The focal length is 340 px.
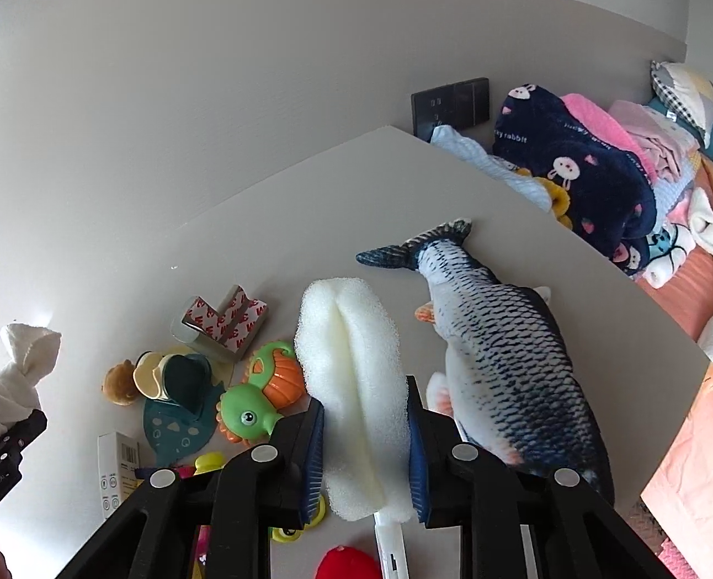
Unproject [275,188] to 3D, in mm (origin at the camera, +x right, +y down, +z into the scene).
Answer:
(-98, -122, 389)

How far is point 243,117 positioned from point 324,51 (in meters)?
0.126

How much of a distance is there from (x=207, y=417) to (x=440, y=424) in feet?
0.651

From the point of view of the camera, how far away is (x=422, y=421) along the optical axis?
0.289 ft

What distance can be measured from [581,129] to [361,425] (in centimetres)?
53.9

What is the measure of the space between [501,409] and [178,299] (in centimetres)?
29.4

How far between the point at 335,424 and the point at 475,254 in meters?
0.222

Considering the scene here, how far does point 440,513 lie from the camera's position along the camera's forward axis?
60 millimetres

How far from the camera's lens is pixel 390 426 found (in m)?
0.098

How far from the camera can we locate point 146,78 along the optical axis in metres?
0.246

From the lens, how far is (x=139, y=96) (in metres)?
0.255

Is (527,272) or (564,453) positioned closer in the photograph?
(564,453)

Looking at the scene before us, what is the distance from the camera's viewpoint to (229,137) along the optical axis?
0.347 m

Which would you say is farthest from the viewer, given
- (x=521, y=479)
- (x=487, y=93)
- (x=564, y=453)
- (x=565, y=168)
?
(x=487, y=93)

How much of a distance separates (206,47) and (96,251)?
0.267 m

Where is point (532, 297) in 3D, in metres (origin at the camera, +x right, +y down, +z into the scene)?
(0.112, 0.004, 0.196)

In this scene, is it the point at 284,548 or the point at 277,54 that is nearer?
the point at 284,548

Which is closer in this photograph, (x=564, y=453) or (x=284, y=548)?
(x=564, y=453)

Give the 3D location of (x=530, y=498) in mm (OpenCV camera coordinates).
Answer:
(40, 47, 59)

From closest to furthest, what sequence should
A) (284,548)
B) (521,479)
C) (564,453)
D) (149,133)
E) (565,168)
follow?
(521,479)
(564,453)
(284,548)
(149,133)
(565,168)

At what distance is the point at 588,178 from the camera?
37.0 cm

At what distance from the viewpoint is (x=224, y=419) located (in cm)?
19.6

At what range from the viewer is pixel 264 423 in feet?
0.634
